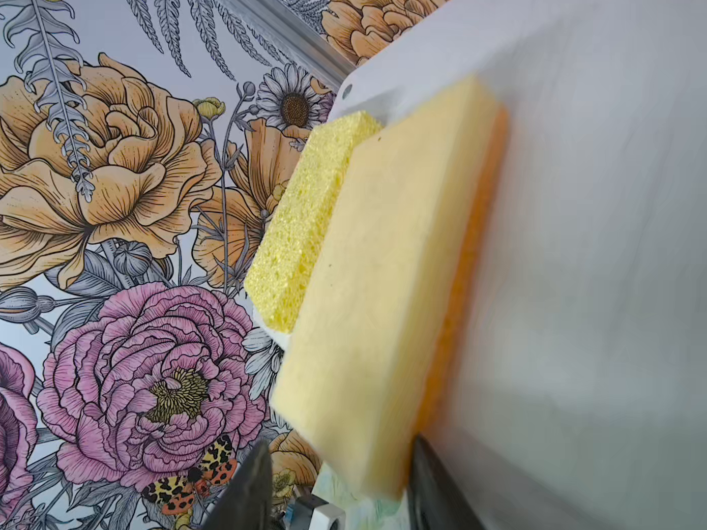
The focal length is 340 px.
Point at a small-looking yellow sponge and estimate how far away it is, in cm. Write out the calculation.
Pixel: (279, 274)
Endpoints: (262, 317), (352, 114)
Size in the image = √((352 − 262)² + (317 − 114)²) = 222 px
True size ≈ 12.0 cm
Depth = focal length × true size ÷ size in the image = 340 × 12.0 ÷ 222 = 18.4 cm
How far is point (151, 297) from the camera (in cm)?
54.5
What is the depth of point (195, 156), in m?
0.545
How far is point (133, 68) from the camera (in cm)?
49.2
